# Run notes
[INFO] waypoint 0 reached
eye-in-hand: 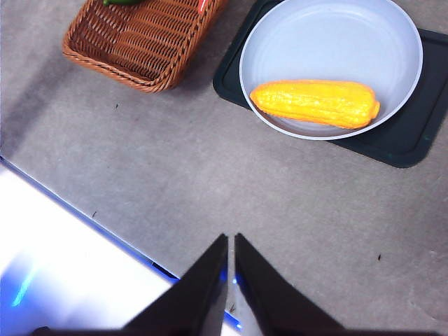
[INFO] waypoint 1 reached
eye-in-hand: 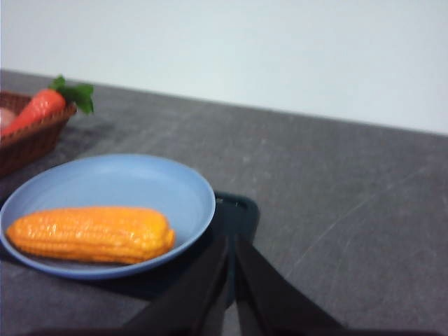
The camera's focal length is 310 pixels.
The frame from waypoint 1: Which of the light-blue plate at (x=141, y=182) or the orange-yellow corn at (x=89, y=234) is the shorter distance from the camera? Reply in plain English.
When the light-blue plate at (x=141, y=182) and the orange-yellow corn at (x=89, y=234) are compared by distance to the camera, the closer is the orange-yellow corn.
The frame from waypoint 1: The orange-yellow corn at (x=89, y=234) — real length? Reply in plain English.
The span of the orange-yellow corn at (x=89, y=234) along its longest direction is 0.137m.
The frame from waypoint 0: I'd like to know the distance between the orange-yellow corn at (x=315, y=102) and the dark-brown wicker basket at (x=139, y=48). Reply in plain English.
The estimated distance from the dark-brown wicker basket at (x=139, y=48) to the orange-yellow corn at (x=315, y=102) is 0.284m.
